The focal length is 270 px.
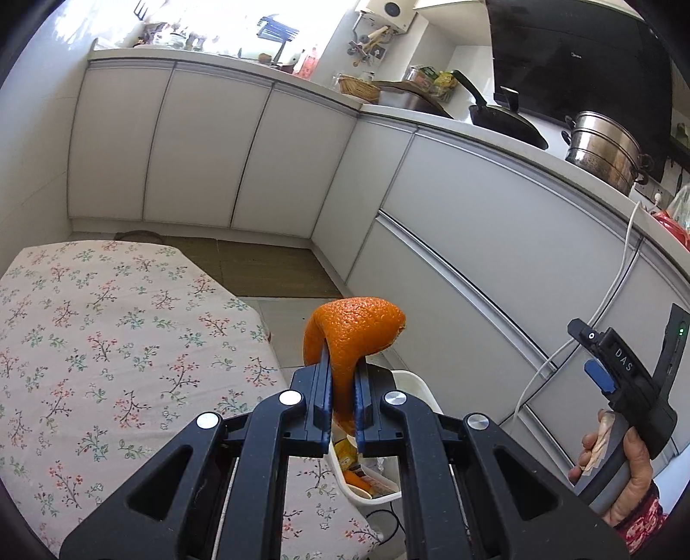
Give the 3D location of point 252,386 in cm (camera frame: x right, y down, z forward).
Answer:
(-12.8, 14.6, 33.3)

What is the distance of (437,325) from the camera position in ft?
2.209

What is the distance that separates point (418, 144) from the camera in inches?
29.18

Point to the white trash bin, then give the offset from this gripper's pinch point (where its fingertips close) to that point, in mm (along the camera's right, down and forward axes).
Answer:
(416, 384), offset (137, 160, 337)

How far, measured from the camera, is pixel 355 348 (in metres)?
0.098

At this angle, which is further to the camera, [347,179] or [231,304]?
[347,179]

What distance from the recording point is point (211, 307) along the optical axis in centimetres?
42.6

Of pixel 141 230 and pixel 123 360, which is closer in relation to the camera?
pixel 123 360

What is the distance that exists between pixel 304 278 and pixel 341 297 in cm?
17.8

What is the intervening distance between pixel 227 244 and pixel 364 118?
811 mm

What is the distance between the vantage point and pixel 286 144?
3.136ft

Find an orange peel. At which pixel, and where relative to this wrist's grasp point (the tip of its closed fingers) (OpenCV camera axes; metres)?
[352, 332], offset (0.003, -0.016, -0.031)

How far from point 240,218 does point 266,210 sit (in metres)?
0.122

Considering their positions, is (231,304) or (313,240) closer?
(231,304)

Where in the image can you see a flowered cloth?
(108, 345)

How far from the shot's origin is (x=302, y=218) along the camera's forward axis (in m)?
1.207

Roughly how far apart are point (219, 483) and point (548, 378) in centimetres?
60.3

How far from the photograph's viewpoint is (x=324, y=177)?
3.700ft

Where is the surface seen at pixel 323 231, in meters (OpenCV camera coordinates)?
(-0.098, -0.227, 1.203)

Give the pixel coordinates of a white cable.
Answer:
(605, 299)

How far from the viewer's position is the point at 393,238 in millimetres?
828
